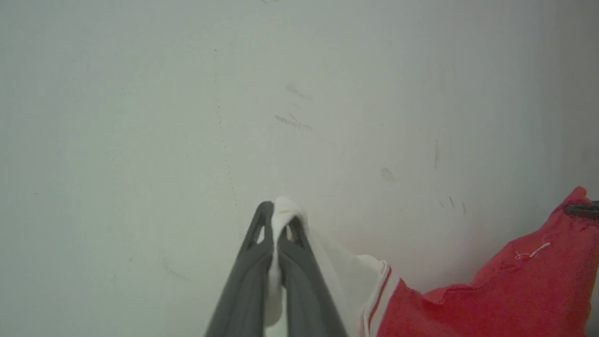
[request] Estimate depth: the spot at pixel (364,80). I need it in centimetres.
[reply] around 23.4 centimetres
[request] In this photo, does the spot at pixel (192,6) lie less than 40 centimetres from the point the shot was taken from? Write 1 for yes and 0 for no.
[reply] 1
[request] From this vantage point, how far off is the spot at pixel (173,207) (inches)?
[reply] around 7.8 inches
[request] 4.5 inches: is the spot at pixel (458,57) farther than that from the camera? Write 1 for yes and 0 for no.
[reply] 1
